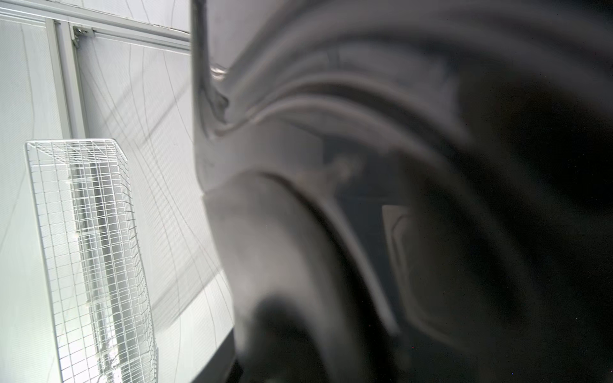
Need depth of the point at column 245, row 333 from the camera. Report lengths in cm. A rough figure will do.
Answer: approximately 7 centimeters
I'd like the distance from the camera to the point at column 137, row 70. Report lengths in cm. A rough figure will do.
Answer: approximately 45 centimeters
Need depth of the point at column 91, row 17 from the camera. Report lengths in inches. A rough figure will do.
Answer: approximately 15 inches
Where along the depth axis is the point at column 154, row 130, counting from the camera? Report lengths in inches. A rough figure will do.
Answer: approximately 18 inches
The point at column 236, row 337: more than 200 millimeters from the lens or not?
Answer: no
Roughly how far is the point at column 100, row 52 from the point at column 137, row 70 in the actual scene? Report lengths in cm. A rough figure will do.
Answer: approximately 10 centimeters
